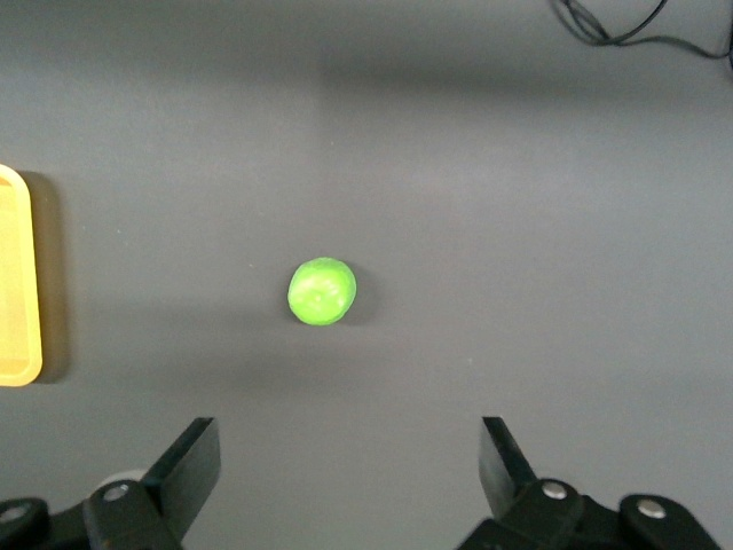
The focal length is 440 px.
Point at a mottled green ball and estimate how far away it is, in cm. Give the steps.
Location: (322, 292)
Opposite edges: (289, 291), (355, 291)
Size in the image = 355 - 289 = 66 px
True size ~ 7.3 cm
Depth = focal length * true size / size in the image = 440 * 7.3 / 66 = 48.7 cm
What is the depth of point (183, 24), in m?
0.49
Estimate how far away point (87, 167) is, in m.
0.52
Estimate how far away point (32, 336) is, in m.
0.53
